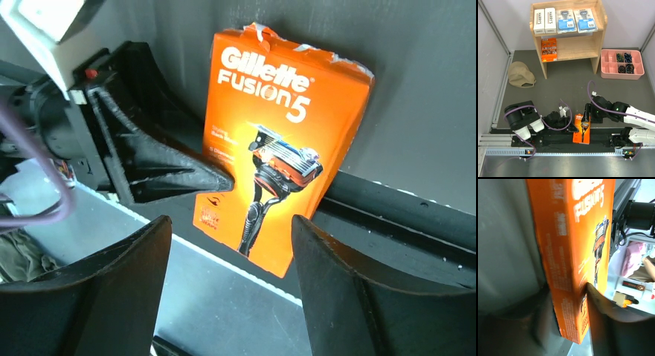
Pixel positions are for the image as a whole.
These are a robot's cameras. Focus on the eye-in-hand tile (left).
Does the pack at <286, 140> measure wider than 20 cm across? No.
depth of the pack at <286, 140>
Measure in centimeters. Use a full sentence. The range from the camera to the pack at <286, 140> is 19.0 cm.
